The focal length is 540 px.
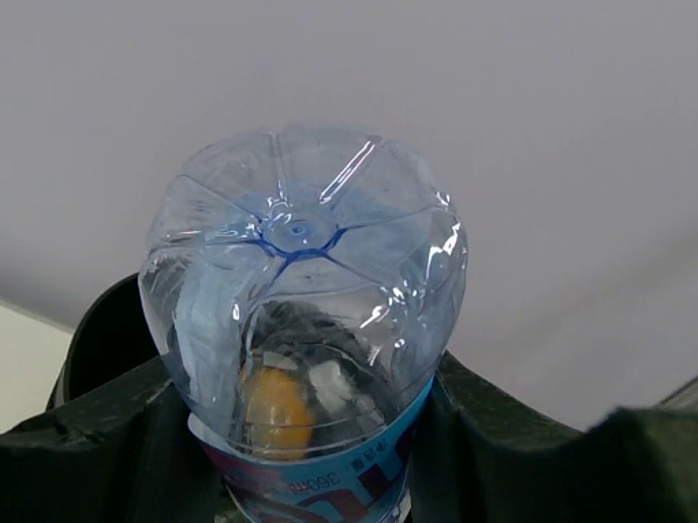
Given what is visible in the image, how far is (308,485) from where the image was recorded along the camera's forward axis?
9.0cm

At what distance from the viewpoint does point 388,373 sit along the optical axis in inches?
3.35

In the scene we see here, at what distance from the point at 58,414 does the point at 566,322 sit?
0.58 meters

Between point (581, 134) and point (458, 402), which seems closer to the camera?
point (458, 402)

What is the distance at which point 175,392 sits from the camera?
0.309 ft

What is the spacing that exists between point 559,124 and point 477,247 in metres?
0.14

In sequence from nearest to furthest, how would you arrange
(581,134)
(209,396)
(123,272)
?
1. (209,396)
2. (581,134)
3. (123,272)

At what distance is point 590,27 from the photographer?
0.42 meters

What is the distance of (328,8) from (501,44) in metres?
0.14

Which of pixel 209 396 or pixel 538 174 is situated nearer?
pixel 209 396

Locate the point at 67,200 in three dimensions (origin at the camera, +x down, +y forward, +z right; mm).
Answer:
(-57, 488, -259)

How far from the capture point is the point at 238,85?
0.44m

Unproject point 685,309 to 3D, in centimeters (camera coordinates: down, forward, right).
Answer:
(5.2, 57.9, 36.3)

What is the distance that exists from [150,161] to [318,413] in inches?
17.29

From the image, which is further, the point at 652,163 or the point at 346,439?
the point at 652,163

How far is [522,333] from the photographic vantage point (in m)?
0.59

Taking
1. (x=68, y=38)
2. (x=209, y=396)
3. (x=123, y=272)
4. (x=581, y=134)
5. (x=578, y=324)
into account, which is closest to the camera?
(x=209, y=396)

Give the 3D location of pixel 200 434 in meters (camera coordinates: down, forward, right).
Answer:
(0.031, 0.094, -0.027)

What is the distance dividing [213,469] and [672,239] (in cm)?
54.5

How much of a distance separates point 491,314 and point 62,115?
45.3cm

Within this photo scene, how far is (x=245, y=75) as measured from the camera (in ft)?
1.43

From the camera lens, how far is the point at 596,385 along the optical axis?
0.64 metres

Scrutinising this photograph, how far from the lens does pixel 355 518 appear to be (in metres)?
0.10
